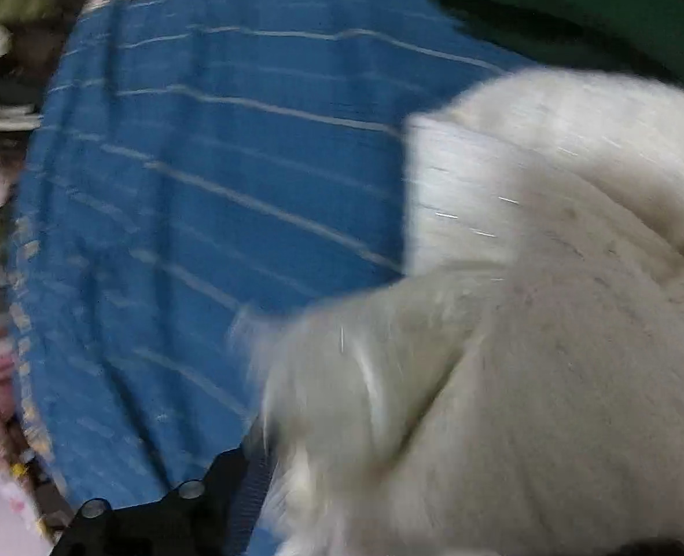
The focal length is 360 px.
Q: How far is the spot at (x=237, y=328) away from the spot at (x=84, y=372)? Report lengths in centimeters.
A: That's roughly 28.3 centimeters.
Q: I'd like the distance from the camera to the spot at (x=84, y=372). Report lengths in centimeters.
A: The depth is 34.6 centimeters.
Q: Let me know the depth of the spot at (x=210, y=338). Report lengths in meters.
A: Depth: 0.251 meters.
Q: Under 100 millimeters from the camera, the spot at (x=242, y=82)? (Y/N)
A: N
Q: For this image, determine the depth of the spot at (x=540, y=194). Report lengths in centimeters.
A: That's 15.3 centimeters.
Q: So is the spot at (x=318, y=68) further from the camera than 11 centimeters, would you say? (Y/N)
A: Y
